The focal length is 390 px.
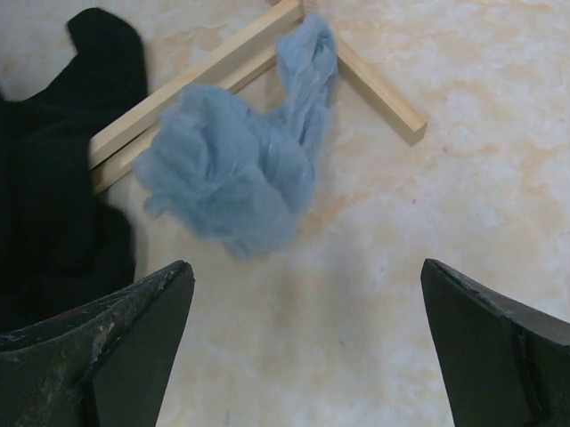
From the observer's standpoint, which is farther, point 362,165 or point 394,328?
point 362,165

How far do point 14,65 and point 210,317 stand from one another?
322mm

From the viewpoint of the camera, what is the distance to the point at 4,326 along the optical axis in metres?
0.22

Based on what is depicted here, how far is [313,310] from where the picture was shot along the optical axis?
26.4 cm

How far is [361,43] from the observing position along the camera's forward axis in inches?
12.54

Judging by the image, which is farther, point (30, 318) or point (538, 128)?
point (538, 128)

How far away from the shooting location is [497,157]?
0.27 meters

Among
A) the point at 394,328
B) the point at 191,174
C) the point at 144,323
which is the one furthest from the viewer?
the point at 394,328

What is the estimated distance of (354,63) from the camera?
290mm

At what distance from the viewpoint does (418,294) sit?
0.25 metres

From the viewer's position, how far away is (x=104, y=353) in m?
0.09

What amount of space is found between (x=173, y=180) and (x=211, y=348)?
0.12m

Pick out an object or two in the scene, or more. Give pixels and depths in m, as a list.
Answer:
- wooden slats (198, 76): 0.292 m
- desk (518, 178): 0.259 m

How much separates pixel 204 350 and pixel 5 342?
0.673 ft

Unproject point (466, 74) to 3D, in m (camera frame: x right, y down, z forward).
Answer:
(0.142, -0.109, 0.290)

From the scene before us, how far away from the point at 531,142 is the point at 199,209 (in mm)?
236

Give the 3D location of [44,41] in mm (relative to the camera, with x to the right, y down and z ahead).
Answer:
(-233, -168, 394)

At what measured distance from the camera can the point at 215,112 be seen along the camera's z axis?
223 mm
